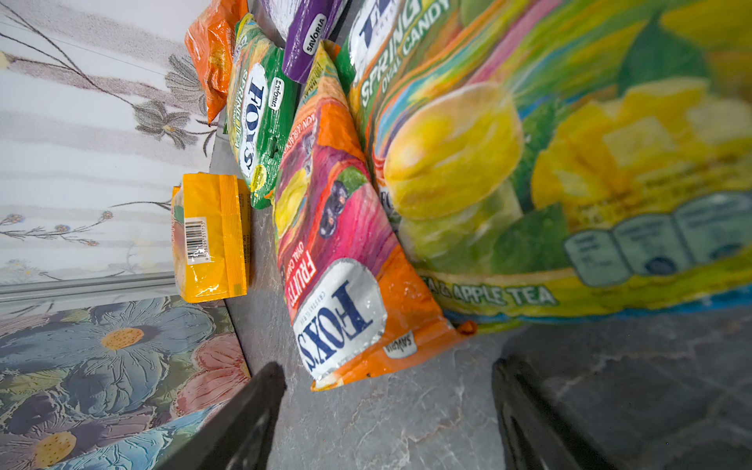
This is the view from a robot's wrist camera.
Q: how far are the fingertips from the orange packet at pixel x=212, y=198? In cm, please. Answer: approximately 28.6 centimetres
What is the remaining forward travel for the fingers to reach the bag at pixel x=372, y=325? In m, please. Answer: approximately 0.015 metres
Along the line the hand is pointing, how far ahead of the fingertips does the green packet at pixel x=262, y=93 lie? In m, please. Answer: approximately 0.184 metres
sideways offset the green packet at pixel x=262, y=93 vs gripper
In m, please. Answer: left: 0.104 metres
